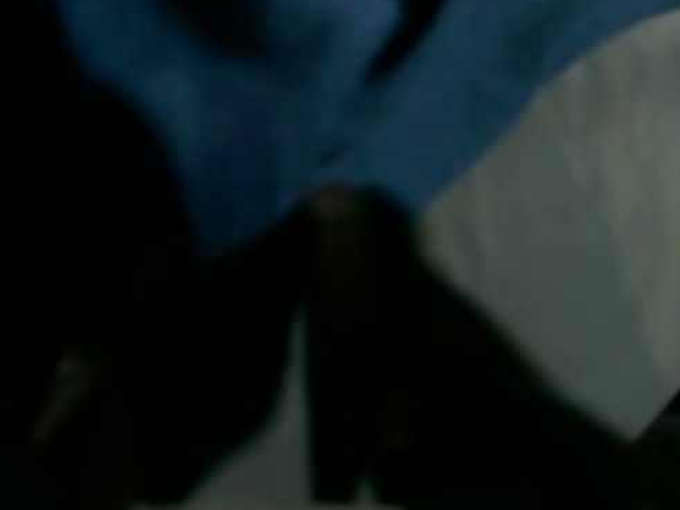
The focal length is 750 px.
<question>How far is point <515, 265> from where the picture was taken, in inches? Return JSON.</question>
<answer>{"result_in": 9.9}</answer>
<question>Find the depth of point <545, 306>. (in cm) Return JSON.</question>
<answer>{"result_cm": 26.6}</answer>
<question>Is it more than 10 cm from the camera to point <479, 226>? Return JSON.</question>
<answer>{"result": true}</answer>
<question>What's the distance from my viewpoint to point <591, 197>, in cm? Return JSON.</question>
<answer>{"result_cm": 28.5}</answer>
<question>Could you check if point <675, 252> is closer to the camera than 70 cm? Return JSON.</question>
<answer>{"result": true}</answer>
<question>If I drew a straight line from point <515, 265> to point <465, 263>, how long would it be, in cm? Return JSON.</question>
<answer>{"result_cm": 3.4}</answer>
